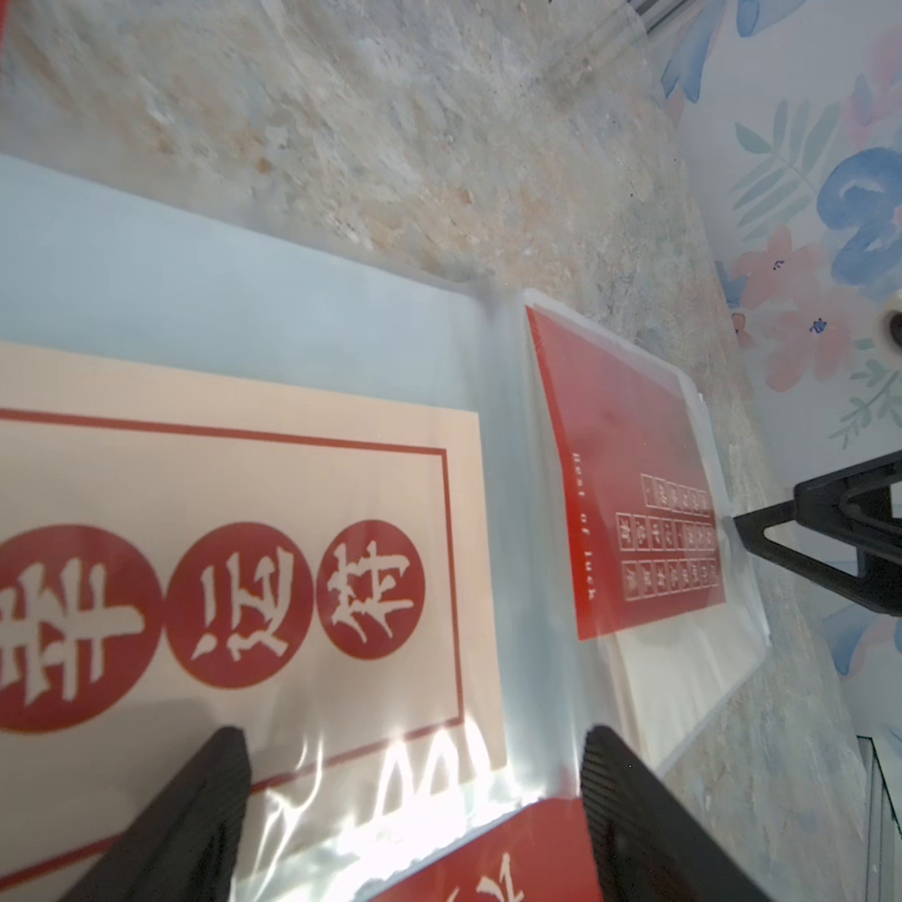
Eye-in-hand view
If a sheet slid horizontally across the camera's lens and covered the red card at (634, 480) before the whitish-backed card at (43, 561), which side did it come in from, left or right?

right

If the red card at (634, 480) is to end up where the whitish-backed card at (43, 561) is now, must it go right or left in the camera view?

left

